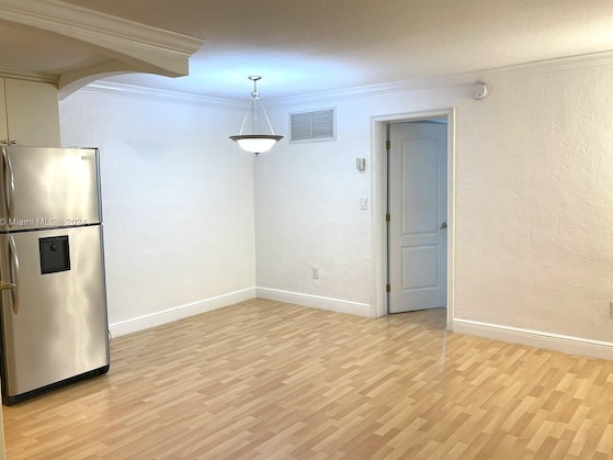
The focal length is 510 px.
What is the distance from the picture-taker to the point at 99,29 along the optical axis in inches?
111

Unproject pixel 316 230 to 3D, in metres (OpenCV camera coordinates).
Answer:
(0.11, 0.00, 5.82)

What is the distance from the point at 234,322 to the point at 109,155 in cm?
209

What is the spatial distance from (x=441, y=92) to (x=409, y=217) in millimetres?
1395

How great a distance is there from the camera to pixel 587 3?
2.74 meters

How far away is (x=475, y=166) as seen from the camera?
4674mm

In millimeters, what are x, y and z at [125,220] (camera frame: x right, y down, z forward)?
(-1755, -96, 4913)

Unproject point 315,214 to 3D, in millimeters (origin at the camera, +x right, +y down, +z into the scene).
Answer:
(99, -175, 5802)

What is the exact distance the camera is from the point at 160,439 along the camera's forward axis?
2989 mm

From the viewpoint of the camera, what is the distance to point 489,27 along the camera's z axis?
3.15 meters

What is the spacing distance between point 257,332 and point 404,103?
268 centimetres

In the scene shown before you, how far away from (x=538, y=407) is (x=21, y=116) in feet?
13.6

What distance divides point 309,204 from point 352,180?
630 millimetres

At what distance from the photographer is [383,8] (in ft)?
8.89

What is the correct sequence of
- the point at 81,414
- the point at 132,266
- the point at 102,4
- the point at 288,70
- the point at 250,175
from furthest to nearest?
the point at 250,175 > the point at 132,266 > the point at 288,70 > the point at 81,414 > the point at 102,4

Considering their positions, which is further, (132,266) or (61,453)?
(132,266)

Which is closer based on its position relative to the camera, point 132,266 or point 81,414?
point 81,414

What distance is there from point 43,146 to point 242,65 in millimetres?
1658

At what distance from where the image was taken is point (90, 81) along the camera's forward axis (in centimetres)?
381

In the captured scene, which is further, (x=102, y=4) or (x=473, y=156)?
(x=473, y=156)

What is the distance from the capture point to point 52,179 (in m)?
3.55

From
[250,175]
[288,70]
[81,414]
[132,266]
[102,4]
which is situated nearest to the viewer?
[102,4]

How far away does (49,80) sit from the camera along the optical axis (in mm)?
3907
